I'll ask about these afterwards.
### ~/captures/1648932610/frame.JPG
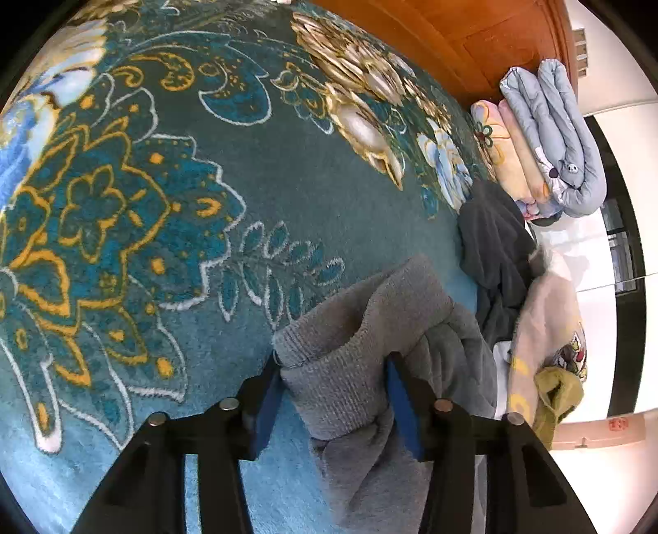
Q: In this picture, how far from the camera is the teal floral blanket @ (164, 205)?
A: I'd estimate 0.091 m.
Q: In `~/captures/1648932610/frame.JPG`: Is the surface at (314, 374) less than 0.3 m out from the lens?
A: Yes
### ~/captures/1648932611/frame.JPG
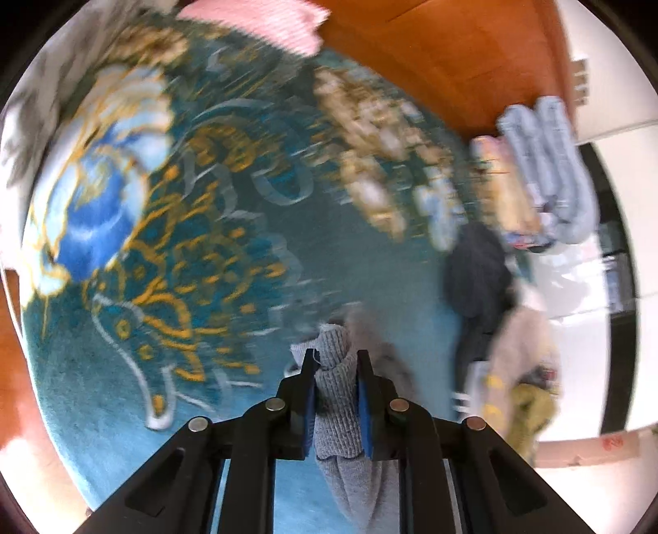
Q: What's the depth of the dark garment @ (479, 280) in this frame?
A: Roughly 0.357 m.
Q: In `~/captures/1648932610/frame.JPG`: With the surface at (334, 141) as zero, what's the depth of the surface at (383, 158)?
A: Depth difference is 0.042 m.
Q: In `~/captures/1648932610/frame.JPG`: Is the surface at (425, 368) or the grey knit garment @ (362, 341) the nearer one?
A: Looks like the grey knit garment @ (362, 341).
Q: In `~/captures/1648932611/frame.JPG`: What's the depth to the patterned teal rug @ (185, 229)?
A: Close to 0.146 m.
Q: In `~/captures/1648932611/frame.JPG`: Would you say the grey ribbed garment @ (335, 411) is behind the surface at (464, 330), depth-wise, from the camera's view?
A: No
